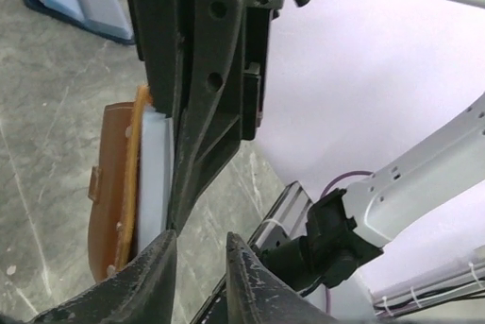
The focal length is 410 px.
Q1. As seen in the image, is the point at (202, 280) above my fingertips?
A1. no

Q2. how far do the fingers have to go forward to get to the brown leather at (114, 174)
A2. around 2.4 inches

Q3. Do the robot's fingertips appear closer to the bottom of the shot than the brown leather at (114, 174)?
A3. yes

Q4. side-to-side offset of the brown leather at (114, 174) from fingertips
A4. left 1.9 inches

